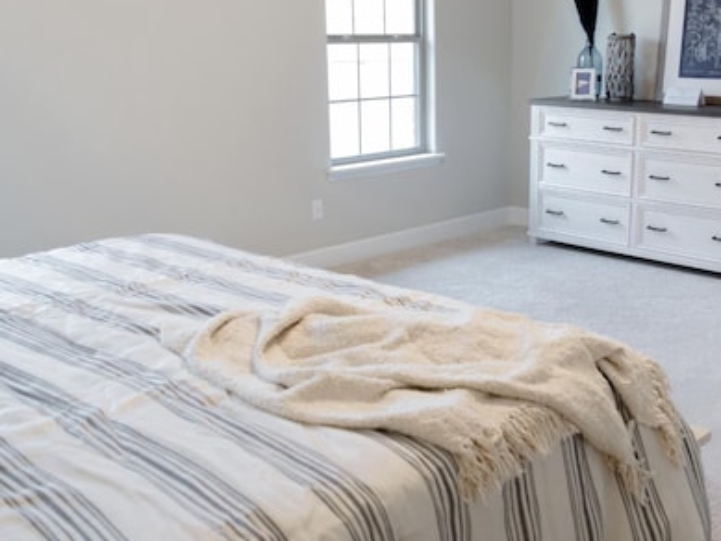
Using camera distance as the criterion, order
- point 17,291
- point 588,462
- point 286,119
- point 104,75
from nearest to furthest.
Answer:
point 588,462, point 17,291, point 104,75, point 286,119

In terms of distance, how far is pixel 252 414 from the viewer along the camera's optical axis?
154 cm

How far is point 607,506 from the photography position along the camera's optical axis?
1.60 m

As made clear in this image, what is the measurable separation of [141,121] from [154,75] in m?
0.21

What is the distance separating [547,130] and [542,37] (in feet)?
2.47

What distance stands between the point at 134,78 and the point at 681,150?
8.62ft

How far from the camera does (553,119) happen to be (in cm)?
491

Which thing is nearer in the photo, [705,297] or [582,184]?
[705,297]

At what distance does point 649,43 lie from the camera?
4.82m

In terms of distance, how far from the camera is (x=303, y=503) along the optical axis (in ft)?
4.19

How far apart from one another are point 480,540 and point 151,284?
1230mm

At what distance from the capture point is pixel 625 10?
489cm

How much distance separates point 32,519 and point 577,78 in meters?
4.30

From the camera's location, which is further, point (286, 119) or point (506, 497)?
point (286, 119)

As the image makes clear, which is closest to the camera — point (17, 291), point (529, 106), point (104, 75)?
point (17, 291)

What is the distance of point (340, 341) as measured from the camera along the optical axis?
1790 millimetres

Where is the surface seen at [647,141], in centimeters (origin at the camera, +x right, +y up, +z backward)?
(148, 66, -450)

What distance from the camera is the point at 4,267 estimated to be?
257 centimetres

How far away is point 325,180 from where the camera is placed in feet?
15.7

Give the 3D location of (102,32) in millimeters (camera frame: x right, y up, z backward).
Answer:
(-1071, 997, -3825)

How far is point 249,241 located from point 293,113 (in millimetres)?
685

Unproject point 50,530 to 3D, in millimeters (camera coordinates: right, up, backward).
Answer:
(-394, -332, -1216)

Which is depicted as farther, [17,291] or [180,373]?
[17,291]
